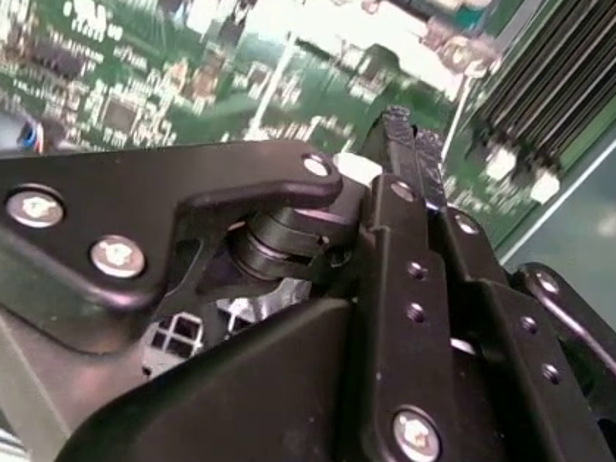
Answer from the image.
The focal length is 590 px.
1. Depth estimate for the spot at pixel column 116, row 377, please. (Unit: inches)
Maybe 2.8 inches.
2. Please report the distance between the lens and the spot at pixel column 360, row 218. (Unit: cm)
I'd say 11.6 centimetres.
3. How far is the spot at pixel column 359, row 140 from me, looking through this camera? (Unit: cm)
Somewhere near 22.3 centimetres.
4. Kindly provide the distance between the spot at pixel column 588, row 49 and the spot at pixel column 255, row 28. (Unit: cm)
About 11.5 centimetres.
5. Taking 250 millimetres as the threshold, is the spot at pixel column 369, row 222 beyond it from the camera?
No.
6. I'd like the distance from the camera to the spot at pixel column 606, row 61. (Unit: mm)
Estimated at 191 millimetres.
